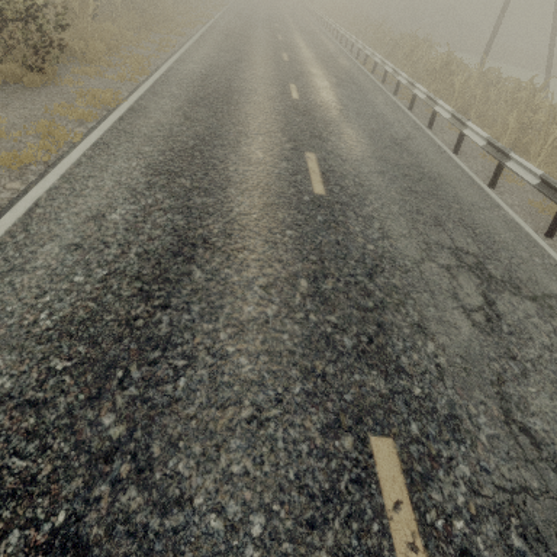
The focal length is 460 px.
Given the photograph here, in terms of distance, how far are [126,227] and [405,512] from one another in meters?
3.81

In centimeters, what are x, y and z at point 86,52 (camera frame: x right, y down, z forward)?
(-498, -585, 1130)

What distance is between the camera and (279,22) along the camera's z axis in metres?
28.2

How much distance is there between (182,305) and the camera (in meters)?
4.25

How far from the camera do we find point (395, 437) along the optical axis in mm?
3544

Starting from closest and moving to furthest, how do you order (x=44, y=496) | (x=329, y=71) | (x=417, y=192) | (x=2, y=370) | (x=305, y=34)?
(x=44, y=496) → (x=2, y=370) → (x=417, y=192) → (x=329, y=71) → (x=305, y=34)

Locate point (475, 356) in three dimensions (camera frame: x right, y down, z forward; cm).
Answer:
(184, 69, 450)

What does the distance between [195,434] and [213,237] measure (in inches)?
99.8

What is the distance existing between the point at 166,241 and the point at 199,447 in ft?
8.20

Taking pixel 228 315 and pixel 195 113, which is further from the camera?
pixel 195 113

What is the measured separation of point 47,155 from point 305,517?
5798 mm

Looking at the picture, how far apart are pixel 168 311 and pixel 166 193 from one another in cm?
234

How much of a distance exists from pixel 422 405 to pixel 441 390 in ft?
0.94

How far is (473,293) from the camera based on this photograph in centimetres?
544

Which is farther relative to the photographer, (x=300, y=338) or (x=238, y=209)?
(x=238, y=209)

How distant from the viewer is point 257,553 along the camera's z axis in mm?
2751

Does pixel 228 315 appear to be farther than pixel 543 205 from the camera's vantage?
No

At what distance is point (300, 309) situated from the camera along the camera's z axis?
4.52 metres

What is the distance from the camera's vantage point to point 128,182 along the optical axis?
6080 millimetres

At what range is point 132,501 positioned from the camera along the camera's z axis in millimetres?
2841

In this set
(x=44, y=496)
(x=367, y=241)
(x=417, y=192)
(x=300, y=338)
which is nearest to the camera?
(x=44, y=496)

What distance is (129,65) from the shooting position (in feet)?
39.5
